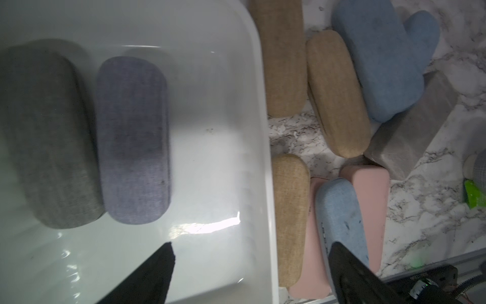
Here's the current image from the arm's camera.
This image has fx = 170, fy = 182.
### How far left or right, up or down, and forward or back must the fingertips move to reach the lilac case at (x=132, y=141)?
(1) left: 4.3in, down: 1.0in, forward: 3.4in
(2) right: 4.3in, down: 1.0in, forward: 3.4in
(3) right: 4.3in, up: 1.0in, forward: 3.4in
(4) left: 4.3in, up: 1.0in, forward: 3.4in
(4)

### How far left or right, up or down, and forward or back must the fingertips move to reach the grey case at (x=49, y=136)?
(1) right: 6.8in, up: 1.3in, forward: 3.0in
(2) right: 6.8in, down: 1.3in, forward: 3.0in
(3) left: 6.8in, up: 1.3in, forward: 3.0in
(4) left: 6.8in, down: 1.3in, forward: 3.0in
(3)

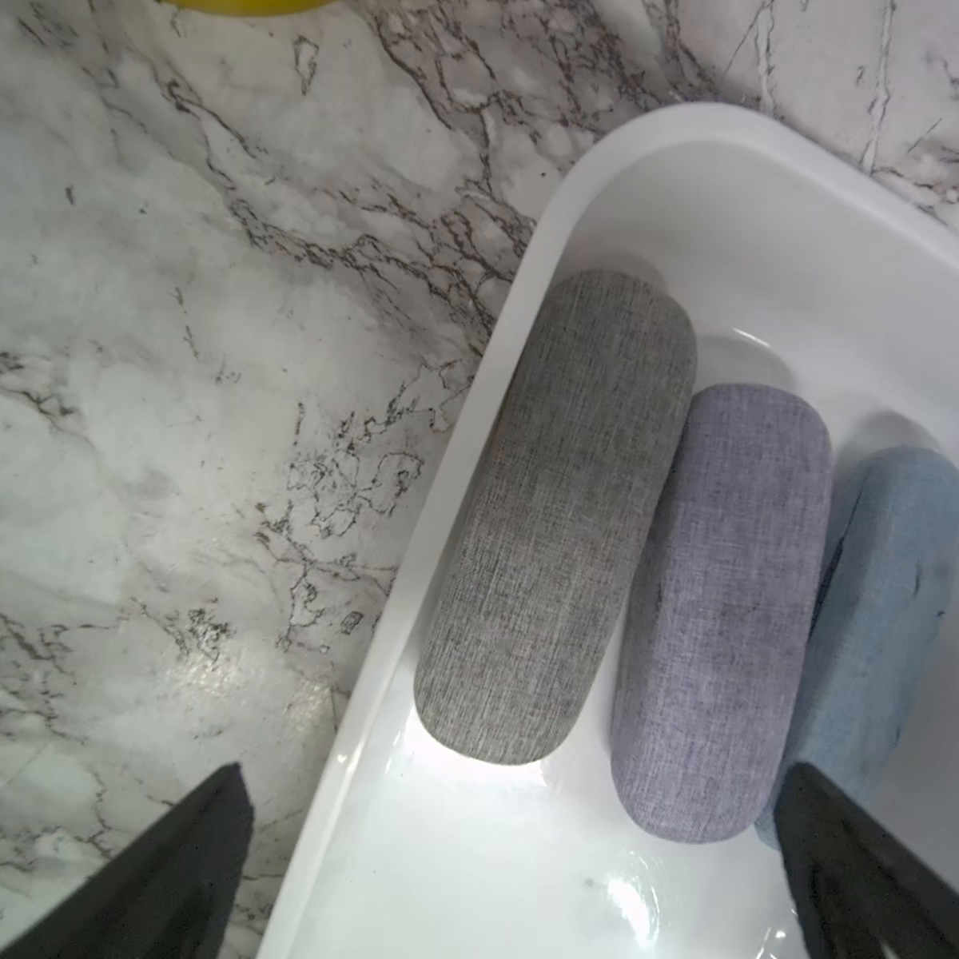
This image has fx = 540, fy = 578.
### How far left or right, up or down, and forward or back must the fingertips move to reach the grey case at (x=549, y=515) in inches?
right: 0.6in, up: 0.2in, forward: 3.3in

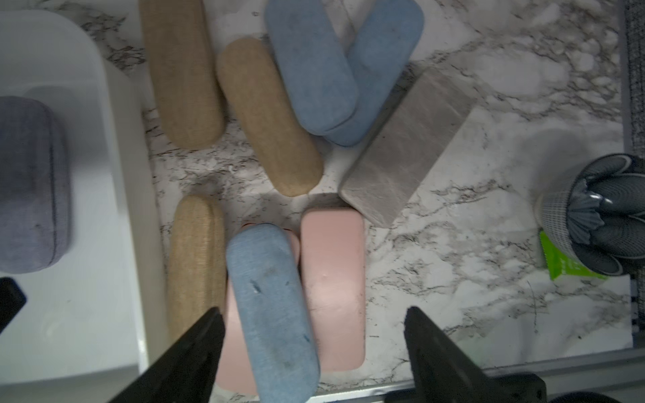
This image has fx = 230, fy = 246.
### How far left or right, up or down, and forward or back must the fingertips move to reach the grey blocky case at (x=405, y=146)?
(1) right: 3.7in, down: 1.0in, forward: 6.9in
(2) right: 3.7in, up: 1.0in, forward: 6.9in
(3) left: 3.7in, down: 1.0in, forward: 6.9in
(4) left: 3.7in, up: 1.0in, forward: 6.9in
(2)

